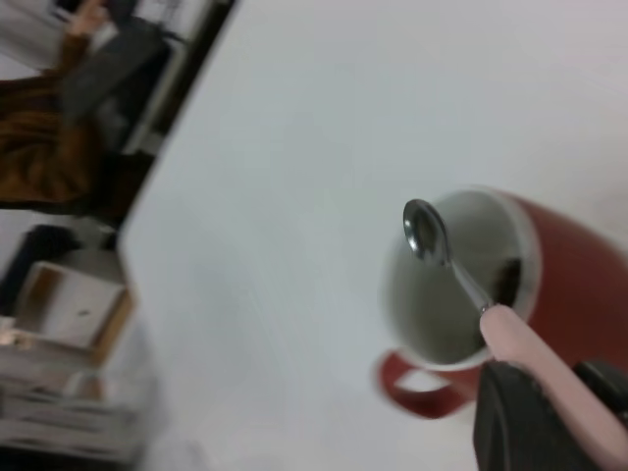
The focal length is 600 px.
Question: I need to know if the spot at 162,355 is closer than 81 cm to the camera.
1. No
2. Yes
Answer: 2

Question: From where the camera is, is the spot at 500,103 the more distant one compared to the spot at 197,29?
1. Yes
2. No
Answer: 2

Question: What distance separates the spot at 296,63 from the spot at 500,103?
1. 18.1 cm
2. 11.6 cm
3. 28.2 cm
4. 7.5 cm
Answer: 3

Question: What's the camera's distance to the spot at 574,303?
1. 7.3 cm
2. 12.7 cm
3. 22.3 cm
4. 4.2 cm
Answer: 3

